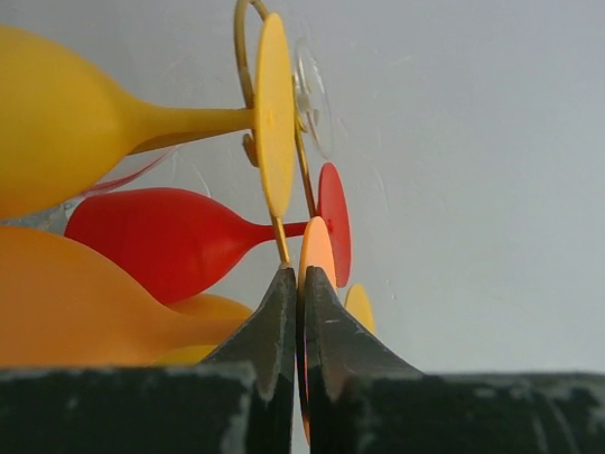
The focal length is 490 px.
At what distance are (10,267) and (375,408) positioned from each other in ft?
0.550

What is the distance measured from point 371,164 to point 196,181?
0.709 ft

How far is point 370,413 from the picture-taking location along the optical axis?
32mm

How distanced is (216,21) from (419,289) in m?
0.403

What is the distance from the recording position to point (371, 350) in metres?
0.085

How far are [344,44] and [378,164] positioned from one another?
0.465ft

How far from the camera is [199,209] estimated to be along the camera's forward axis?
30.9 cm

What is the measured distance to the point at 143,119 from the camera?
19.1cm

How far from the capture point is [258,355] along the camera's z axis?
0.272 feet

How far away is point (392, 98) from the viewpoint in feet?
1.802

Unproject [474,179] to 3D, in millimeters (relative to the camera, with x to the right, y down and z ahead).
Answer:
(203, -56, 566)

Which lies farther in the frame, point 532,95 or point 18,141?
point 532,95

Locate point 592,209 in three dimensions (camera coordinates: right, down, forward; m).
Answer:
(0.340, -0.021, 0.558)

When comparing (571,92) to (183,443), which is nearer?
(183,443)

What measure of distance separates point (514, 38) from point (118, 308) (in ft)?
1.683

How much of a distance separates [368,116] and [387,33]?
0.093m

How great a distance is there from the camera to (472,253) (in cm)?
59.1

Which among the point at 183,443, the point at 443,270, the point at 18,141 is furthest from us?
the point at 443,270

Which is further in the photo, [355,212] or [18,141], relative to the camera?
[355,212]

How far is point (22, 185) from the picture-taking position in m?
0.177

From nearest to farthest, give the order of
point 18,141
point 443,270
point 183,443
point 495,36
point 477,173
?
point 183,443 → point 18,141 → point 495,36 → point 477,173 → point 443,270

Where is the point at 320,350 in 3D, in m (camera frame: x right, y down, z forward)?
(0.003, 0.022, 0.086)

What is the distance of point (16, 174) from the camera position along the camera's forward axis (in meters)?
0.173
